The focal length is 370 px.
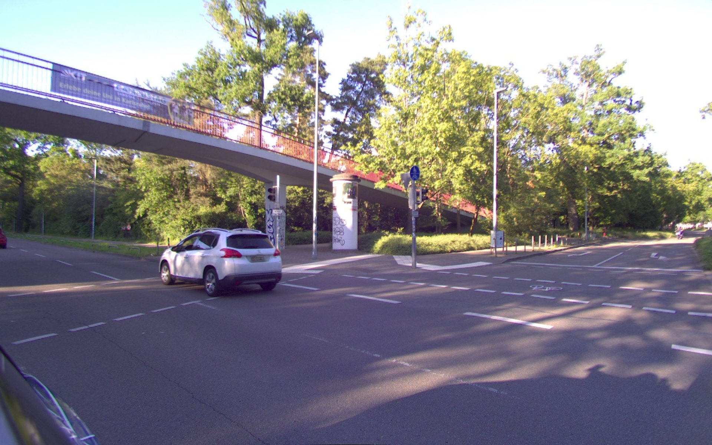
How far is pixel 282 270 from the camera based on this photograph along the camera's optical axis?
24.5 ft

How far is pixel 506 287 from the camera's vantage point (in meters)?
10.2

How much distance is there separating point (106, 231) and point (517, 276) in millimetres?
42770

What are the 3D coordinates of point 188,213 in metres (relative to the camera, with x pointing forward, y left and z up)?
(28.58, 12.52, 0.56)

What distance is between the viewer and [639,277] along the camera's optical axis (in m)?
11.6

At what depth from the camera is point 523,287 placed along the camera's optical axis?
396 inches

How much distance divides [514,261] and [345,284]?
421 inches

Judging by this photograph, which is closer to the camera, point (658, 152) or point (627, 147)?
point (627, 147)

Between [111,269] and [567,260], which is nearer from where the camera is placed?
[111,269]

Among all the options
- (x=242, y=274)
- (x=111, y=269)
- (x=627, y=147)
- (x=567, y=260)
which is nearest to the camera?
(x=242, y=274)

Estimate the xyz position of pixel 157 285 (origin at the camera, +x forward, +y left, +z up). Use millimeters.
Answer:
(10076, 5265, -1705)

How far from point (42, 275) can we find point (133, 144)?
21.3 ft

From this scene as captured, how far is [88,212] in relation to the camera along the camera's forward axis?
4258 cm

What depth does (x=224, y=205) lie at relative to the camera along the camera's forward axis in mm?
33006

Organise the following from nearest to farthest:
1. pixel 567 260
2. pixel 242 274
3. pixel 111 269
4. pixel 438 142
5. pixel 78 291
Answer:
pixel 242 274 → pixel 78 291 → pixel 111 269 → pixel 567 260 → pixel 438 142

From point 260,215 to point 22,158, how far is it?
46570 mm

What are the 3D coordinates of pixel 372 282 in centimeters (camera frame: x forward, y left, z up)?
(1136, -69, -184)

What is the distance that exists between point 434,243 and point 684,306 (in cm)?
1270

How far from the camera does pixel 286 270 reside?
754 cm

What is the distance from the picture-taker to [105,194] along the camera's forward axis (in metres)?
40.4

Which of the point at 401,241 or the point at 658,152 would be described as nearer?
the point at 401,241

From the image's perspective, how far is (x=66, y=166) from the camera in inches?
2015

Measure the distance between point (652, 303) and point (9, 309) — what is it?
1257 cm
